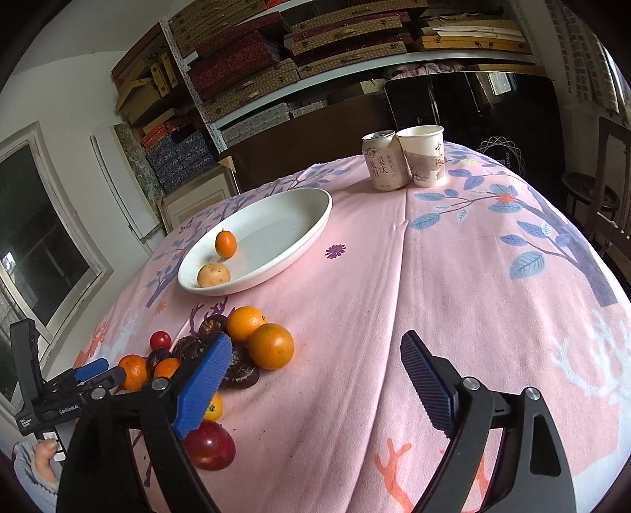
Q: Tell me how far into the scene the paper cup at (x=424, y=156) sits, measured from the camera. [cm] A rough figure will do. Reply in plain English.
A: 29 centimetres or so.
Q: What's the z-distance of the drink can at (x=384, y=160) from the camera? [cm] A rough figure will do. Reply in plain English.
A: Somewhere near 33 centimetres.
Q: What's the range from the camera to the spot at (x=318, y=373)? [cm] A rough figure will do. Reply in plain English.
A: It's roughly 17 centimetres from the lens.
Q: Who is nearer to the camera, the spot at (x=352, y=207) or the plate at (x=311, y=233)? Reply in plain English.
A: The plate at (x=311, y=233), I think.
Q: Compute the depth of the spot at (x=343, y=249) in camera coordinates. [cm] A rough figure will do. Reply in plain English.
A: Roughly 28 centimetres from the viewpoint.
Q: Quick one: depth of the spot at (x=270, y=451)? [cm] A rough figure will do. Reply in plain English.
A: It's roughly 13 centimetres from the lens.
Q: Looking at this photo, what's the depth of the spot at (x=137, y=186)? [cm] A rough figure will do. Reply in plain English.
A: Looks like 122 centimetres.
